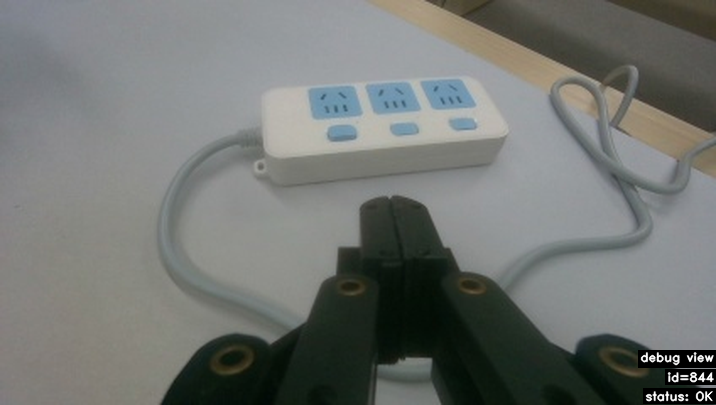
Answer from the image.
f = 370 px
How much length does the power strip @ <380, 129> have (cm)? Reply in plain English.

The true length of the power strip @ <380, 129>, not its pixel size, is 16.4 centimeters.

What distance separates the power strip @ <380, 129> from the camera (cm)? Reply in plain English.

Looking through the camera, the power strip @ <380, 129> is about 24.3 centimeters away.

